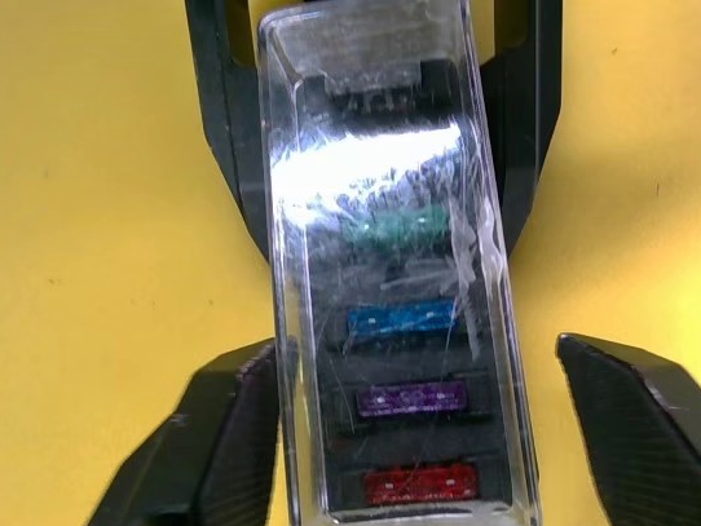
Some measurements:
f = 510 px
### How much length does the red fuse located at (444,483) have? Measure in m.
0.019 metres.

